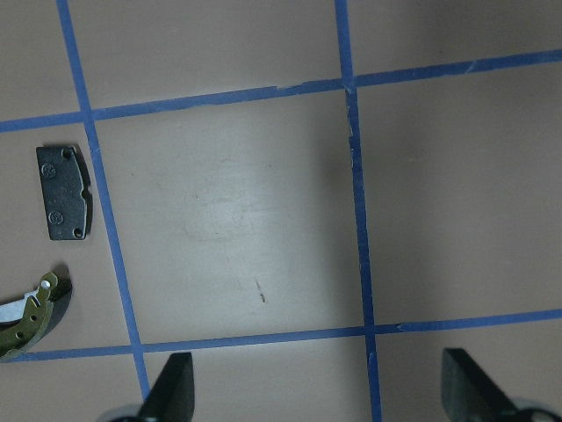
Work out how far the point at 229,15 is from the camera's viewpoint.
Approx. 35.0 centimeters.
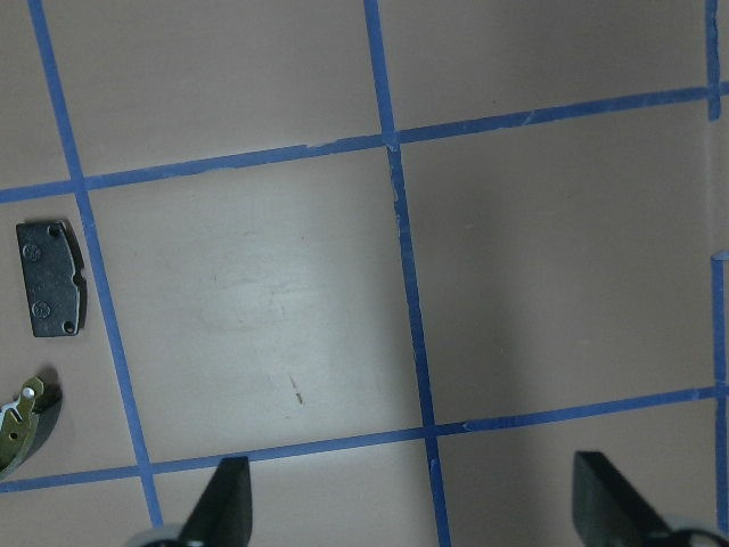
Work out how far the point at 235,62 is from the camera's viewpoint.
Approx. 38.8 centimeters.
